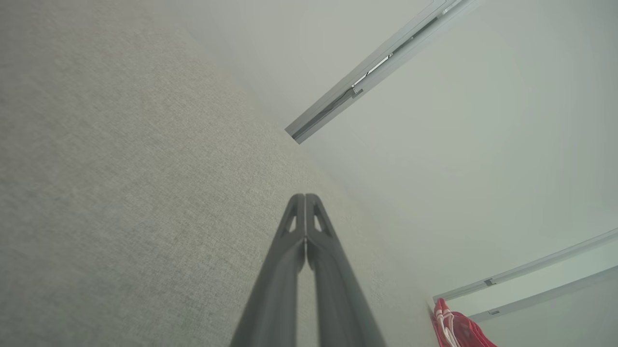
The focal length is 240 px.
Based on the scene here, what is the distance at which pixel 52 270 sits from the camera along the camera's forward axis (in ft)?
0.336

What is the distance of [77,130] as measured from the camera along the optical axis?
13.9 cm

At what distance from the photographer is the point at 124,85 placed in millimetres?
185

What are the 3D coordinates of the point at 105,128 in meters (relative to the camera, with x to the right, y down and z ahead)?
(-0.134, -0.027, 0.153)

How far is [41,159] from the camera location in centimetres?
11.9

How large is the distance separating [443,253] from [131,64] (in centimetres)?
110.4

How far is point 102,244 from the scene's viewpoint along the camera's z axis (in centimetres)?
12.2

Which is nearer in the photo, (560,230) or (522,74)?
(522,74)

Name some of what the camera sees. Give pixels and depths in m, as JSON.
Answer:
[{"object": "garment", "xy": [456, 329], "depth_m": 0.448}]

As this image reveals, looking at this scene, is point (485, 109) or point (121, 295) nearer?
point (121, 295)

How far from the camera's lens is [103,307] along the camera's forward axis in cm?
11.1

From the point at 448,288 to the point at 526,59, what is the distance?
955 millimetres

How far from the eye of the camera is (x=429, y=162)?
73.9 cm

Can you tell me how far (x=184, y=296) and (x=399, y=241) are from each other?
927mm

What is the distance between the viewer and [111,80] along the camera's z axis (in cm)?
17.7

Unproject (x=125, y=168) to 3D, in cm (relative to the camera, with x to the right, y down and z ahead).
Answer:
(-11.6, 0.0, 15.0)

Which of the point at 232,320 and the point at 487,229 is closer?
the point at 232,320

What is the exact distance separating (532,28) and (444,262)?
0.847 m
